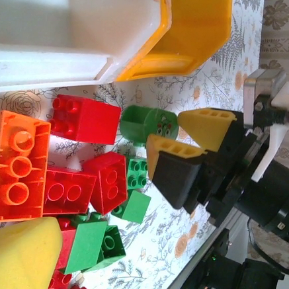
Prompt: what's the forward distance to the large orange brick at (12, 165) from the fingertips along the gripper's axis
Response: The large orange brick at (12, 165): 5.7 centimetres.

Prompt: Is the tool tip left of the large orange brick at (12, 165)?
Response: No

